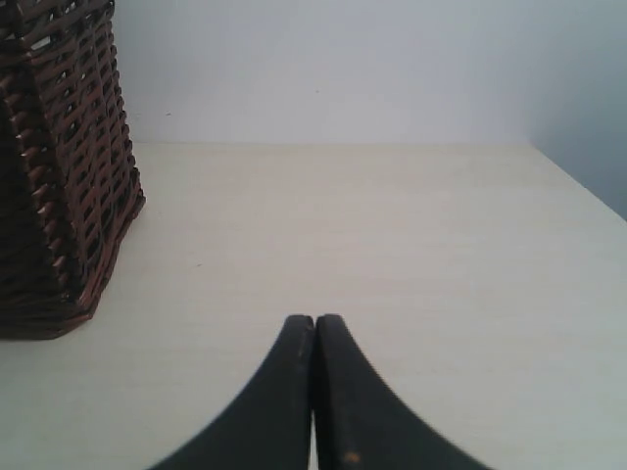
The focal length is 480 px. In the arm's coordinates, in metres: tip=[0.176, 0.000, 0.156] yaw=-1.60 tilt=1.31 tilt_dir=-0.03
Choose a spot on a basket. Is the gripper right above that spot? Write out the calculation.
Basket: pixel (60, 166)
Going straight down, the gripper lands: below the image
Offset right in the image ≈ -0.165 m
Offset up in the image ≈ 0.205 m
Image right, in the arm's axes = (cos(yaw), sin(yaw)) = (cos(-1.60), sin(-1.60)) = (-0.029, -1.000)
Image up, in the arm's axes = (-sin(yaw), cos(yaw)) = (1.000, -0.029)
Move = offset right × image right + offset up × image up = -0.165 × (-0.029, -1.000) + 0.205 × (1.000, -0.029) = (0.210, 0.159) m
Target = tip + move = (0.176, 0.000) + (0.210, 0.159) = (0.386, 0.159) m
Length of the move = √(0.210² + 0.159²) = 0.263 m
Lined up (within 0.02 m)? 0.263 ≥ 0.02, so no
